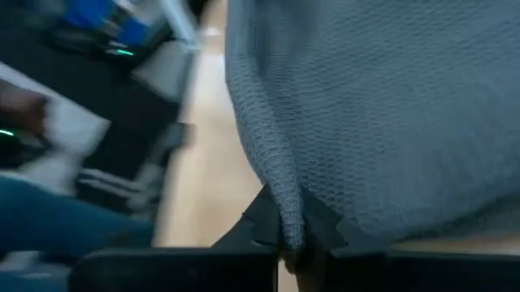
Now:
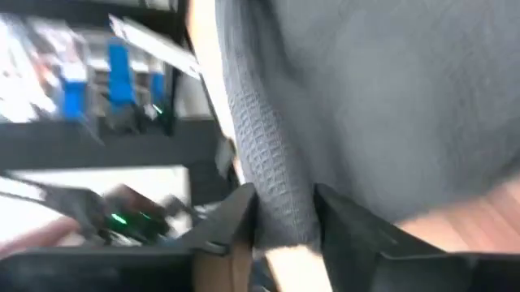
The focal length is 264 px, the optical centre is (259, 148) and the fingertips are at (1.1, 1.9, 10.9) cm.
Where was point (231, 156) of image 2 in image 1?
[178, 143]
